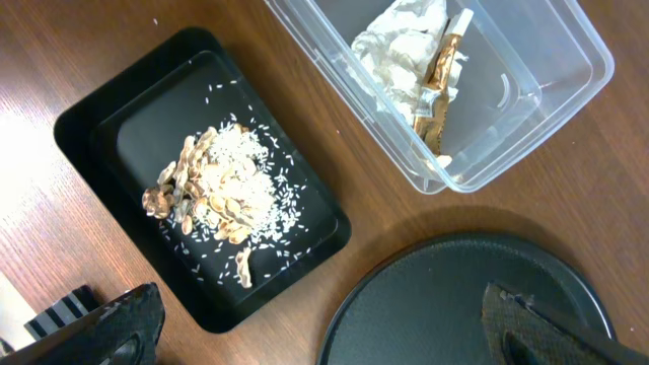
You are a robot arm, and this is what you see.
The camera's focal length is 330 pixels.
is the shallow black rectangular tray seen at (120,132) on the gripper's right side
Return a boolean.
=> False
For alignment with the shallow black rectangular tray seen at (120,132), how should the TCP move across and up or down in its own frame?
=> 22.3 cm to the left and 3.6 cm down
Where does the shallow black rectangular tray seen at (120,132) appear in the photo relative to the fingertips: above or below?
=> Above
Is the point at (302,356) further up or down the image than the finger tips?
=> Down
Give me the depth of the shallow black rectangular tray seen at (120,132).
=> About 35.8 cm
